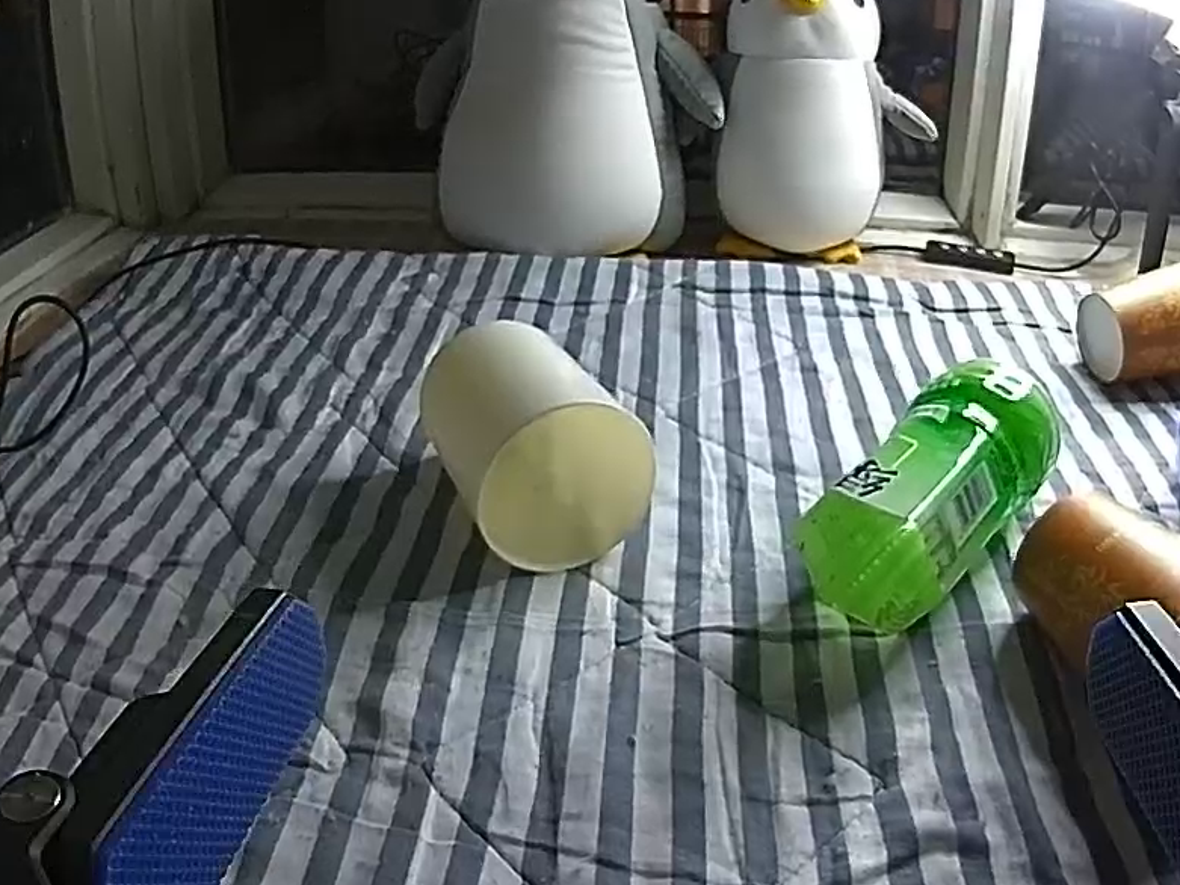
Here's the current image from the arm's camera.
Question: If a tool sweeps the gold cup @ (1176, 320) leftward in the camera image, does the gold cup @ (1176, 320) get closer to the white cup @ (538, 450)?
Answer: Yes

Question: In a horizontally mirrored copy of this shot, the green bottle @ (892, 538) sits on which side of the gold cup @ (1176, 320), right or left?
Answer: Right

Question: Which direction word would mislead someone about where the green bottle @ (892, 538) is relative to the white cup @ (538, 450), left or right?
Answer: Left

